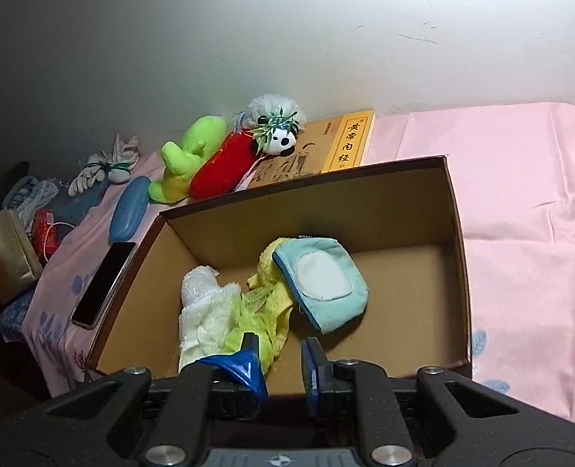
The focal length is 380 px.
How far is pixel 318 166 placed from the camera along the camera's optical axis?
560mm

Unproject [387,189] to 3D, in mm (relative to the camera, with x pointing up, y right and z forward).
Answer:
(42, 96, 361)

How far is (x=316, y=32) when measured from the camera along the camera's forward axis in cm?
55.1

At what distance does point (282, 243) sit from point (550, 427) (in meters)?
0.35

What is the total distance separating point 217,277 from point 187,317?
12.1 cm

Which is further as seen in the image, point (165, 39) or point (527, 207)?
point (165, 39)

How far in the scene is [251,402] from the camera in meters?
0.09

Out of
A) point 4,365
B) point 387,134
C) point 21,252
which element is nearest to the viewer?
point 387,134

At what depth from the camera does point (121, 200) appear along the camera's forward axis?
69.3 cm

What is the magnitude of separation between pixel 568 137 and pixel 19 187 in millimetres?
1164

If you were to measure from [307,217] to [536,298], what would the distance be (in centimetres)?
24.6

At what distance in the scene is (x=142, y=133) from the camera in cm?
84.7

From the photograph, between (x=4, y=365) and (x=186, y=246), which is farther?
(x=4, y=365)

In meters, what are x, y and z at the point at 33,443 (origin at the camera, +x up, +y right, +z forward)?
(-0.036, -0.044, 0.049)

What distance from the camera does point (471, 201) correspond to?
1.356 feet

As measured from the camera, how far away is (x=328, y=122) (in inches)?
25.60

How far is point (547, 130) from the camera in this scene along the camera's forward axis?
1.429 feet

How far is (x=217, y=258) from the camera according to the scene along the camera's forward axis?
1.571 feet

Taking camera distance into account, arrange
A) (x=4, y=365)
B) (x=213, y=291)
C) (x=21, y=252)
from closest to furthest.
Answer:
(x=213, y=291), (x=21, y=252), (x=4, y=365)

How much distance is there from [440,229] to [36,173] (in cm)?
123.4

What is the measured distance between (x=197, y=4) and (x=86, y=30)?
0.30m

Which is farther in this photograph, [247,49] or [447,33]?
[247,49]

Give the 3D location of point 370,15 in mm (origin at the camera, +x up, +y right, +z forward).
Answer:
(325, 124, 501)
